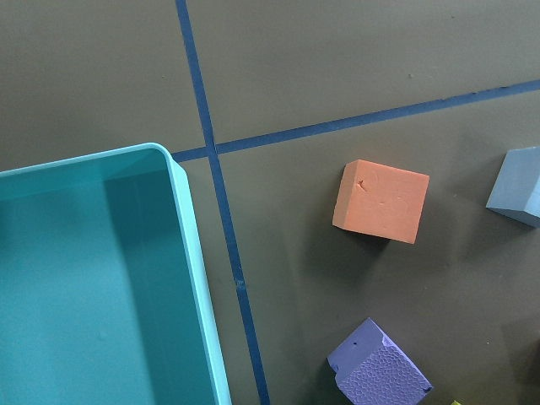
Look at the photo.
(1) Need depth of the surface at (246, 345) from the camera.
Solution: 0.390 m.
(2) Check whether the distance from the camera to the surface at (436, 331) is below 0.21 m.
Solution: No.
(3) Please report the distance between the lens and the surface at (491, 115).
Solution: 0.390 m.
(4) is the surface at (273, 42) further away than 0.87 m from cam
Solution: No.
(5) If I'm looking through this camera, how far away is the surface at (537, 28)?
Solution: 0.389 m.
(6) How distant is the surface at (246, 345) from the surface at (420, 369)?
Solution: 0.177 m.
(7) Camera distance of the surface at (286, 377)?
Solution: 0.393 m.
